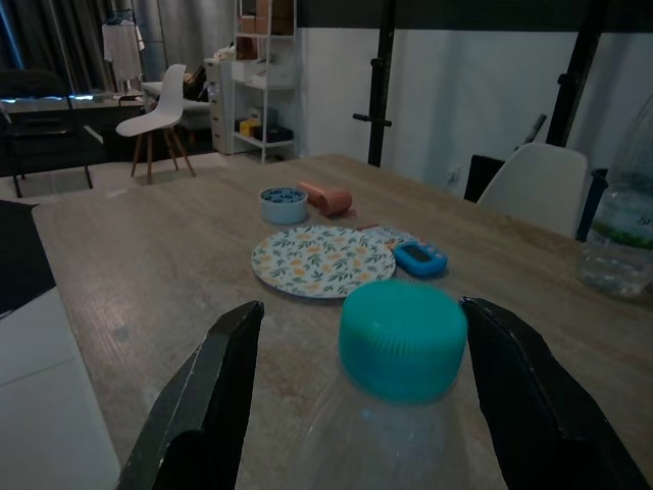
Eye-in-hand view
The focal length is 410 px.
[INFO] the point at x=186, y=196 observed depth: 0.749 meters
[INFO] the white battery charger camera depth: not found
[INFO] the teal cap camera depth: 0.090 meters
